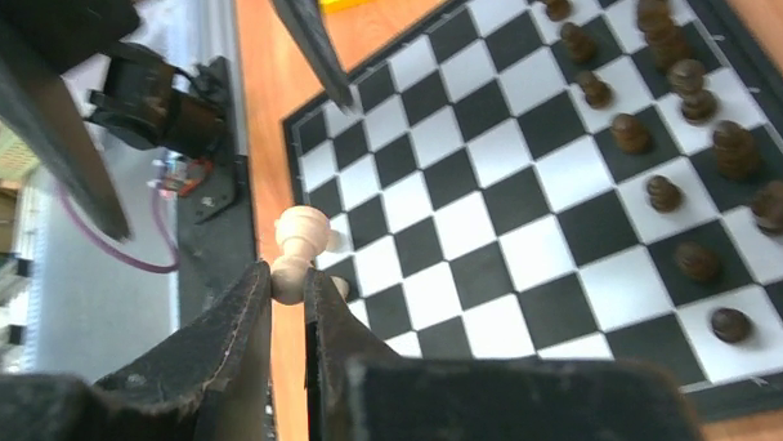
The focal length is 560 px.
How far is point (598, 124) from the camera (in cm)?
31.7
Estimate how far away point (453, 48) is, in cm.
40.3
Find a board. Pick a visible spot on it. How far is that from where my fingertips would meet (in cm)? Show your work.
Where the fingertips would meet: pixel (287, 278), depth ≈ 14.9 cm
Board: pixel (502, 259), depth ≈ 33.4 cm
Forward = object depth - fingertip depth = 33.4 - 14.9 = 18.5 cm
Right of the fingertips ≈ 12.2 cm
Down from the fingertips ≈ 1.1 cm
Distance = √(forward² + right² + down²) = √(18.5² + 12.2² + 1.1²) = 22.2 cm
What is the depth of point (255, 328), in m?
0.104
